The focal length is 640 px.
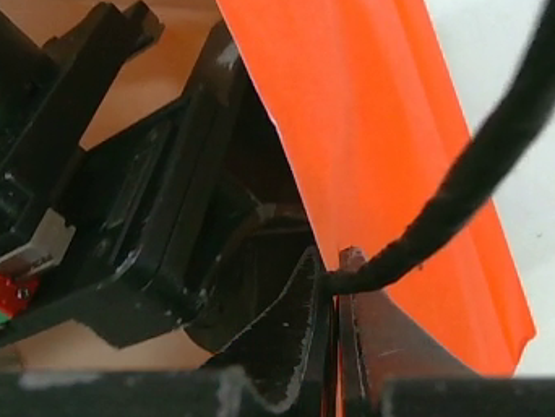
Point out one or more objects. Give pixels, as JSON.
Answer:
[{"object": "black cord handle", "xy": [528, 70]}]

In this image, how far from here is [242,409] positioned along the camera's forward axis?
3.9 centimetres

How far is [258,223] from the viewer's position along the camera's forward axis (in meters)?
0.16

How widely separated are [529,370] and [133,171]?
1.205 feet

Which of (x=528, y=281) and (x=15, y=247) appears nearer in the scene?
(x=15, y=247)

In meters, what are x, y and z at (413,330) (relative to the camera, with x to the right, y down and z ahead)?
(0.020, 0.018, 0.093)

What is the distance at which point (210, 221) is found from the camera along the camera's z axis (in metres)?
0.14

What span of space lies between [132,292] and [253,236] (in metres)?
0.06

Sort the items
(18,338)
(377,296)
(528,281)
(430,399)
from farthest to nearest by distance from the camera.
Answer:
(528,281) → (18,338) → (377,296) → (430,399)

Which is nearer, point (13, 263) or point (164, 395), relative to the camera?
point (164, 395)

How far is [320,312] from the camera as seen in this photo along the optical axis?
0.10 m

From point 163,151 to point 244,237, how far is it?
0.101 feet

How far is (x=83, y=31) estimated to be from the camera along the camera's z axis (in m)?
0.17

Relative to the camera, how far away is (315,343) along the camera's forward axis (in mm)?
89

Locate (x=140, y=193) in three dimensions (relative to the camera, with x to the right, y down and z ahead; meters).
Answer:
(-0.027, -0.003, 0.129)

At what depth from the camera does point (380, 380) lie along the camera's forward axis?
0.07 meters

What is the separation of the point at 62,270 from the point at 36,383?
0.314 feet

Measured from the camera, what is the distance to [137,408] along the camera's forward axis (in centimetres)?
3.4
